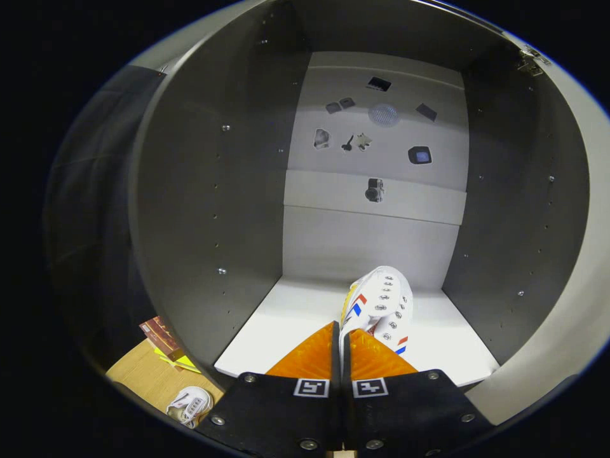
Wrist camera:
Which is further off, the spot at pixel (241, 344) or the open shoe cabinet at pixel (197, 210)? It would be the spot at pixel (241, 344).
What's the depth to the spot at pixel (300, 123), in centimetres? Close to 34.6 cm.
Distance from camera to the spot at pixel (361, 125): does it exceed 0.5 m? no
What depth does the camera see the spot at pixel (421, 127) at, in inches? Looks like 11.9 in.
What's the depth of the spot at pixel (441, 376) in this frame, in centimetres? The spot at pixel (441, 376) sits about 4.9 cm away.
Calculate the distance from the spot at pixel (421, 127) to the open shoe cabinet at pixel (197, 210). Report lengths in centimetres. My estimate is 39.0 cm.
